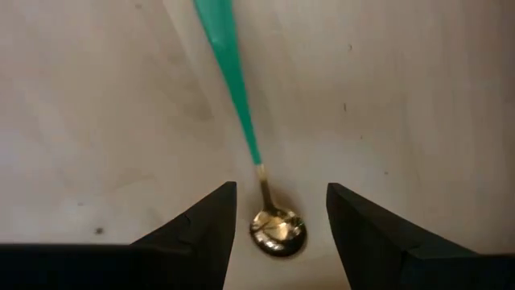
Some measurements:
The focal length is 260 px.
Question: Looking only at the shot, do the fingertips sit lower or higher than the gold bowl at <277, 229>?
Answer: Higher.

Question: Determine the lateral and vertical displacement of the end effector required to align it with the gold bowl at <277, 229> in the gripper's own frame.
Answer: Right: 0.1 centimeters, down: 4.8 centimeters.

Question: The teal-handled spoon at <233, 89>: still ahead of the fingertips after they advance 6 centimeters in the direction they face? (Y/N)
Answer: N.

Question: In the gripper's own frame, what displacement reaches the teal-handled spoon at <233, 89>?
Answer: Left: 2.3 centimeters, up: 3.6 centimeters, forward: 4.1 centimeters.

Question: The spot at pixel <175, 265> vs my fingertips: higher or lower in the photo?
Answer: Lower.

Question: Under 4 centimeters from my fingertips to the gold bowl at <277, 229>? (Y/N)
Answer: N.

